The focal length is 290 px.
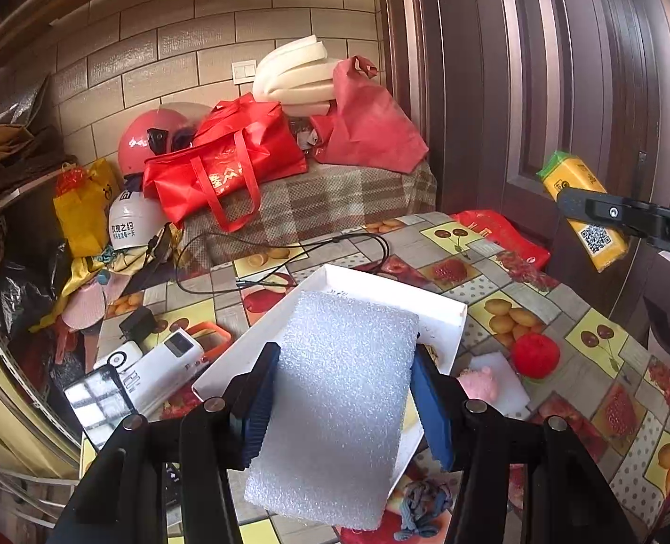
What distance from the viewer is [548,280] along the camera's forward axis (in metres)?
0.463

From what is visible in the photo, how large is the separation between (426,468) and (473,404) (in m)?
0.241

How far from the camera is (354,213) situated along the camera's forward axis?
2.611 feet

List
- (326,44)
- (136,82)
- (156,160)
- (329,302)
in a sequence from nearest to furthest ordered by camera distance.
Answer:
1. (329,302)
2. (156,160)
3. (136,82)
4. (326,44)

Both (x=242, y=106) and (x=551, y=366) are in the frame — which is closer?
(x=551, y=366)

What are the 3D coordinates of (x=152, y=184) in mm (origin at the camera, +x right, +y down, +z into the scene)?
(-448, -218, 588)

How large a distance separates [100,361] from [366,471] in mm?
495

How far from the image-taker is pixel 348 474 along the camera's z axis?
0.270 feet

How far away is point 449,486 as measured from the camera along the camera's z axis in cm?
21.7

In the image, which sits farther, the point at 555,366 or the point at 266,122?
the point at 266,122

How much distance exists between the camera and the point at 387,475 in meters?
0.081

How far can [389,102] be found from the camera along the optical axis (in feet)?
2.298

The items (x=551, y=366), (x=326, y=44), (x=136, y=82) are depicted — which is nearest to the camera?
(x=551, y=366)

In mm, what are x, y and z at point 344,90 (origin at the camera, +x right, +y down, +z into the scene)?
(20, -461, 633)

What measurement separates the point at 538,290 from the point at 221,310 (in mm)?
590

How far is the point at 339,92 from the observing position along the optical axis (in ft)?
2.111

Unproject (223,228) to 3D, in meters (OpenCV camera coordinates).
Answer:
(-0.278, -0.109, 0.681)

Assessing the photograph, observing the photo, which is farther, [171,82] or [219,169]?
[171,82]

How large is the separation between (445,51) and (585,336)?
81.9 centimetres

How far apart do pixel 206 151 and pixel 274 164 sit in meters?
0.174

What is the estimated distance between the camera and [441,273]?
528mm

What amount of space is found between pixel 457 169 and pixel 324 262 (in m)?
0.568

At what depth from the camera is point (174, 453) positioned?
2.38 inches
